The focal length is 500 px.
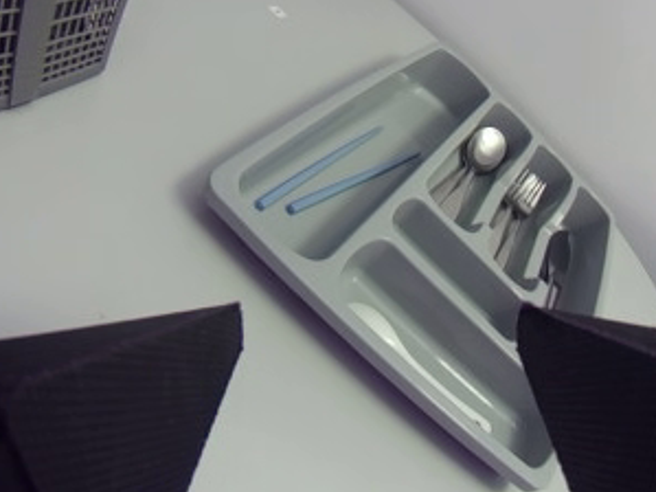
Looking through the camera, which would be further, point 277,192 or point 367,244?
point 277,192

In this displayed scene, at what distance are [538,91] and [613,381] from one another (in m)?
0.674

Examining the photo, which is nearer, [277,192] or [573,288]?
[277,192]

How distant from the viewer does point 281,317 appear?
291mm

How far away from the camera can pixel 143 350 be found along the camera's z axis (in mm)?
70

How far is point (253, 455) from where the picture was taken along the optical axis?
23.6cm

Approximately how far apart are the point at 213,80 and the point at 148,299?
0.196 meters

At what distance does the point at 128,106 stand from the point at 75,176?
0.073 m

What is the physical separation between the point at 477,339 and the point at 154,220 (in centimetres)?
21.5

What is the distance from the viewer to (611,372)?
0.066 meters

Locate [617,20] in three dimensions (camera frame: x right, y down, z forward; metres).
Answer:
(0.381, -0.293, 0.532)

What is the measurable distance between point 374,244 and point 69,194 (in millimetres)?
186

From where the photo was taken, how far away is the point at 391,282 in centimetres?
32.4

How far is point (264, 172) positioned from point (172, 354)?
25.3 centimetres

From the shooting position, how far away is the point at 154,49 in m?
0.353

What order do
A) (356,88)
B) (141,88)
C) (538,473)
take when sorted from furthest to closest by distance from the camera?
(356,88), (141,88), (538,473)

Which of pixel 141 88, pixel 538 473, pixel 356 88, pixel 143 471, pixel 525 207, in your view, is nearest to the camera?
pixel 143 471

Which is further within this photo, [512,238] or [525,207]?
[525,207]

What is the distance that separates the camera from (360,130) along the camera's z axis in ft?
1.412

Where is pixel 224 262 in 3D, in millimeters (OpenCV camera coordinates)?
(-61, 10, 291)

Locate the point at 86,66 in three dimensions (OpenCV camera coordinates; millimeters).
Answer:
(-162, -111, 286)

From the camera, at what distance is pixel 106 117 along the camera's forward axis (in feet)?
0.977

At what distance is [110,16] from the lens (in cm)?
26.4
